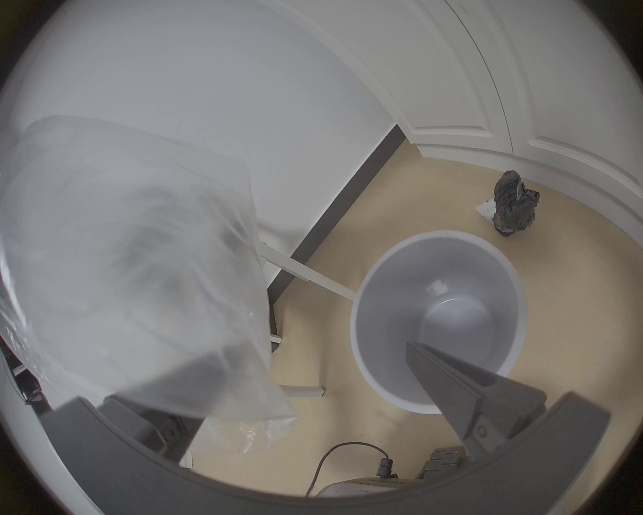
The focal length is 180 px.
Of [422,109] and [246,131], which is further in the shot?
[246,131]

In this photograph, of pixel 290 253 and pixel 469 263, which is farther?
pixel 290 253

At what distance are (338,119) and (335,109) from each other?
4.4cm

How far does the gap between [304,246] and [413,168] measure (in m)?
0.623

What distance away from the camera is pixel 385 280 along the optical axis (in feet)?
0.947

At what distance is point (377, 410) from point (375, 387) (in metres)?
0.290

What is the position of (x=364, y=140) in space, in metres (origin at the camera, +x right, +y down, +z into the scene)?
(0.200, -0.543, 0.722)

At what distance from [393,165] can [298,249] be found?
0.628 m

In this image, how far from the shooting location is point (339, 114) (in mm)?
634

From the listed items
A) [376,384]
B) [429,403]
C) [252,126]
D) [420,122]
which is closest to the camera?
[429,403]

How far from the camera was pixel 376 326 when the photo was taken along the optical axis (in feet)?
0.939

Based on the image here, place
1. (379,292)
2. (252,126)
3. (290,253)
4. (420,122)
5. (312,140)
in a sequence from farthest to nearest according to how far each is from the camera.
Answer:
(290,253)
(312,140)
(252,126)
(420,122)
(379,292)

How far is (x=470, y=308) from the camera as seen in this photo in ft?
0.992

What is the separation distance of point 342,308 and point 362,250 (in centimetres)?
23.1

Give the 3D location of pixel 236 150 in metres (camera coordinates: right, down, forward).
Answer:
(-0.335, -0.424, 0.595)

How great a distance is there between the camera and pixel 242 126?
55.5cm

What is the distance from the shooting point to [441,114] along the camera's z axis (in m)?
0.342

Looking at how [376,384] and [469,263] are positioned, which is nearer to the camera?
[376,384]

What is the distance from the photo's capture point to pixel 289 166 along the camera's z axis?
69.3cm

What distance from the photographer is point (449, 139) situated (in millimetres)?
404

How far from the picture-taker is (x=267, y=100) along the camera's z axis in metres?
0.529

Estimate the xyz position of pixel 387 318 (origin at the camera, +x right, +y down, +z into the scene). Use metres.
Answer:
(0.121, 0.112, 0.305)

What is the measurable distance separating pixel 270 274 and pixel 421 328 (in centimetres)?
75.8
